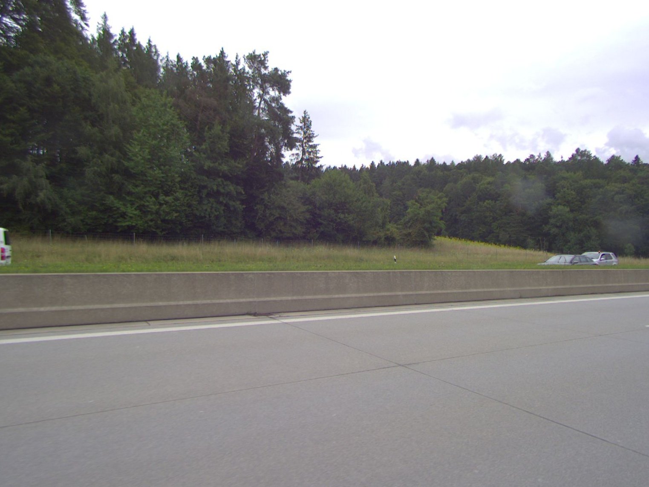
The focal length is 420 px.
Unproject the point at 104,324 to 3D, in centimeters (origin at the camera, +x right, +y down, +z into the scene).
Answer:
(-405, 143, 755)

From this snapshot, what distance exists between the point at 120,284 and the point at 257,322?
2.95 meters

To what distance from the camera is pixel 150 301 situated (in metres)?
8.66

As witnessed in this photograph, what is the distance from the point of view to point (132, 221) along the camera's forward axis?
35.0m

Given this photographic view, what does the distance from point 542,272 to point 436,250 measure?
39.1 metres

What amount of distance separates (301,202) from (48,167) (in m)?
23.9

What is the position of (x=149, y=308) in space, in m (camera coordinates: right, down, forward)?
(-3.66, 1.30, 8.64)

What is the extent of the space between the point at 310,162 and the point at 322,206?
1133 inches

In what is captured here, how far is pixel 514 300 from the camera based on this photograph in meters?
13.1

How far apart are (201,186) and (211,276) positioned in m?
32.8

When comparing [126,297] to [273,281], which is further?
[273,281]

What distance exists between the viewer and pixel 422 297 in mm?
12717

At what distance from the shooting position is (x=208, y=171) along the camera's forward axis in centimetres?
4294

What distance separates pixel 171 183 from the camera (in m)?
37.7

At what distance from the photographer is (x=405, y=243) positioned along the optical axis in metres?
56.8

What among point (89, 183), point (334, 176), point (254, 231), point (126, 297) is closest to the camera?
point (126, 297)

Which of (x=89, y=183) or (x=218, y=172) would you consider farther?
(x=218, y=172)

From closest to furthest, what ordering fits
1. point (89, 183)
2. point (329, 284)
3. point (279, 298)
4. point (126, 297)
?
point (126, 297) → point (279, 298) → point (329, 284) → point (89, 183)

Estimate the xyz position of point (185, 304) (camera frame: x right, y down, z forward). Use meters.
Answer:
(-3.04, 1.27, 9.05)

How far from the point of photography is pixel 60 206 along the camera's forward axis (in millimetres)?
33502

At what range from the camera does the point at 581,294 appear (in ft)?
50.8

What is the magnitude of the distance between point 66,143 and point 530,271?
3608 centimetres

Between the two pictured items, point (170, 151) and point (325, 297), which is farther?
point (170, 151)
